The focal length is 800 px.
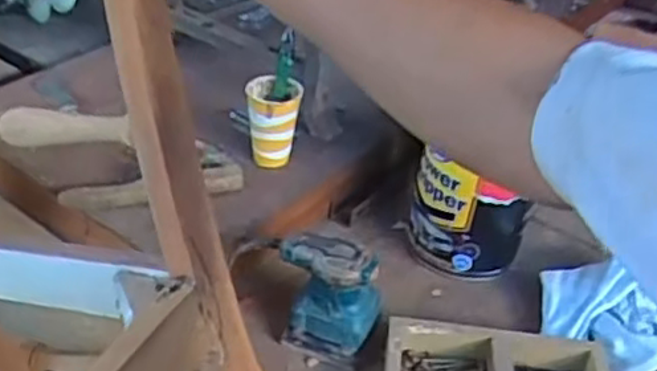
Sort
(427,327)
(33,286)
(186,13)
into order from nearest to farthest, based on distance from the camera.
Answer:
(33,286) < (427,327) < (186,13)

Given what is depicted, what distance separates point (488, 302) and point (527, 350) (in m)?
0.209

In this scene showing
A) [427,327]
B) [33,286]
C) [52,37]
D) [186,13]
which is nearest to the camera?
[33,286]

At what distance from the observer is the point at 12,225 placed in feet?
3.857

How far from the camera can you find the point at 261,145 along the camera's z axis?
3.857ft

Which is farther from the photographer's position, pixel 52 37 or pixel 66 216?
pixel 52 37

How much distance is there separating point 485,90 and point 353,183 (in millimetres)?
877

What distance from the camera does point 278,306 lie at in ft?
3.528

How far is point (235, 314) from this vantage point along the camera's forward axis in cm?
65.8

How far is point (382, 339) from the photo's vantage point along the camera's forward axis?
3.452 ft

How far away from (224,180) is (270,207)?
8.4cm

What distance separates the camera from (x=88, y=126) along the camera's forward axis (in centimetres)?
60.2

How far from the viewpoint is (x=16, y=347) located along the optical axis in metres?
0.892

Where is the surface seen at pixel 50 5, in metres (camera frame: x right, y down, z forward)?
(-0.549, -0.355, 1.559)

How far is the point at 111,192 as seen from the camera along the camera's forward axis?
103.2 centimetres

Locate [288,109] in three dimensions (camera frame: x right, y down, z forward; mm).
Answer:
(-58, -109, 1144)

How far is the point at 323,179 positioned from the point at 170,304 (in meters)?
0.652

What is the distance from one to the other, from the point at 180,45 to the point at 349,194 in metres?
0.381

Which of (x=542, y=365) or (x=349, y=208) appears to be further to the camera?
(x=349, y=208)

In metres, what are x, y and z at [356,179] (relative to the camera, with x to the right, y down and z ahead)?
(0.046, -0.010, 1.288)

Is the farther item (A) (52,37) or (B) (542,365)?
(A) (52,37)

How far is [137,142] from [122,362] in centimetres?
15.9

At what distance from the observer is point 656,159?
1.045 feet
